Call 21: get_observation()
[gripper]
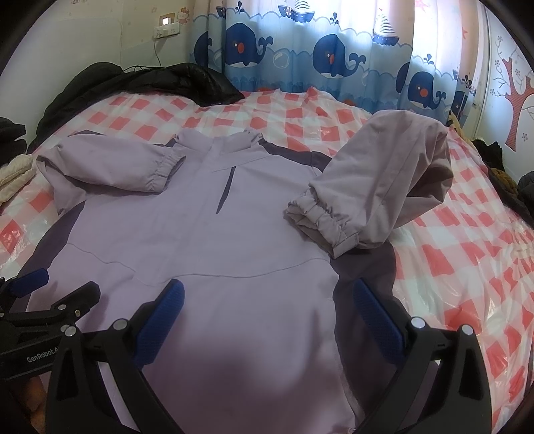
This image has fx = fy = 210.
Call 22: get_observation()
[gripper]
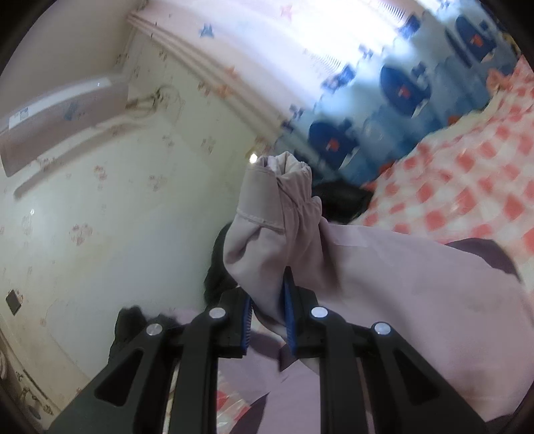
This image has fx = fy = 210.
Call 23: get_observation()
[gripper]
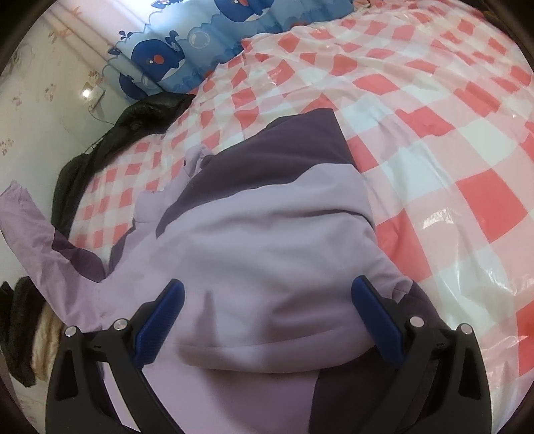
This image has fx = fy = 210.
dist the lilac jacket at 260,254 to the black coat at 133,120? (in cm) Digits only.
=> 81.7
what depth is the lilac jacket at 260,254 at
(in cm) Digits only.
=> 13.1
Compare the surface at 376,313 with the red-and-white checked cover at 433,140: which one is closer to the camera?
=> surface at 376,313
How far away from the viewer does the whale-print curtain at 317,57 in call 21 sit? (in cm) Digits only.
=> 66.9
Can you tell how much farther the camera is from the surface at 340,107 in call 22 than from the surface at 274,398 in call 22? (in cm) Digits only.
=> 35.7
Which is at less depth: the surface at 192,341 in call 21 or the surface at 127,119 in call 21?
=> surface at 192,341 in call 21
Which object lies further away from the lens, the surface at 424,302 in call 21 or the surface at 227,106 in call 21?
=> surface at 227,106 in call 21
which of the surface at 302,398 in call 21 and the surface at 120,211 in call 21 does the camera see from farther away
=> surface at 120,211 in call 21
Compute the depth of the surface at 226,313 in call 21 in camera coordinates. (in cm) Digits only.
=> 16.0
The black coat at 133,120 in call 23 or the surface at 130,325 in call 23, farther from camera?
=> black coat at 133,120 in call 23
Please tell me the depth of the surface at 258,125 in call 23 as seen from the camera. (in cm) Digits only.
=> 32.0
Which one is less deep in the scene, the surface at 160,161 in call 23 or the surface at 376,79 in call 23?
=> surface at 376,79 in call 23
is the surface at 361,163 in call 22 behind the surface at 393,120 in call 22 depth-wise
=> Yes
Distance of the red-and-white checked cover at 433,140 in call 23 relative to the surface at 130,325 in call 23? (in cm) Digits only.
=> 25.0
